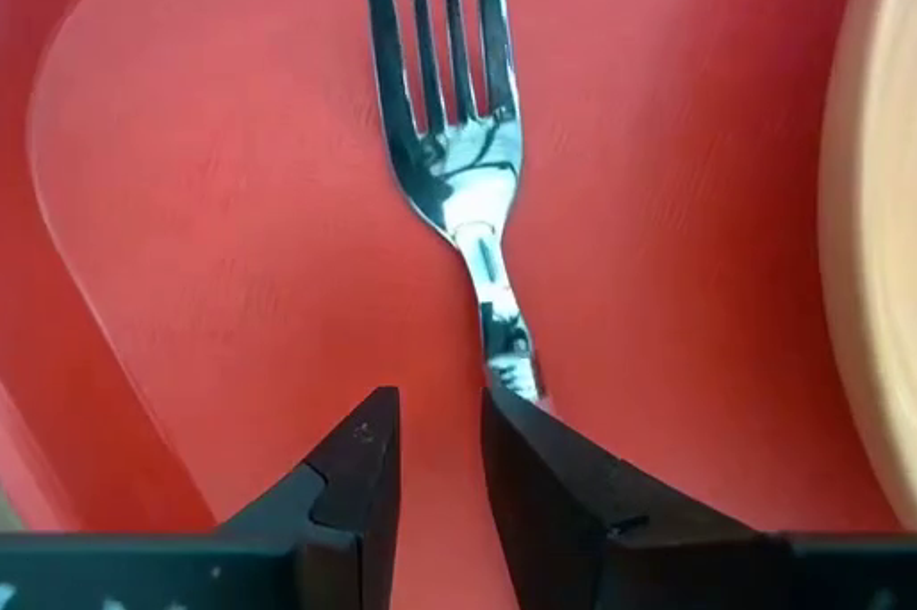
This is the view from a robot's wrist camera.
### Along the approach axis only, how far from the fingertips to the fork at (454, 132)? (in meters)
0.026 meters

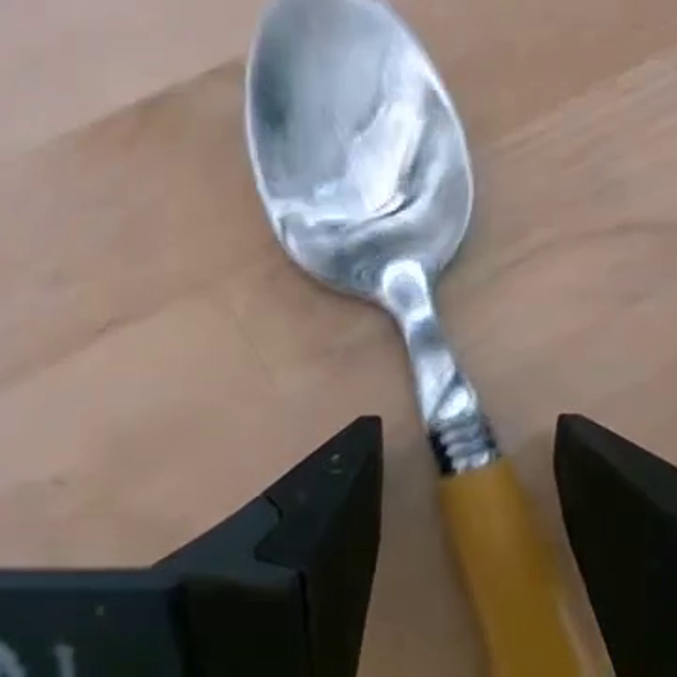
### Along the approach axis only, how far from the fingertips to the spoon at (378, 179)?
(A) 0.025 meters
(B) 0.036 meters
A

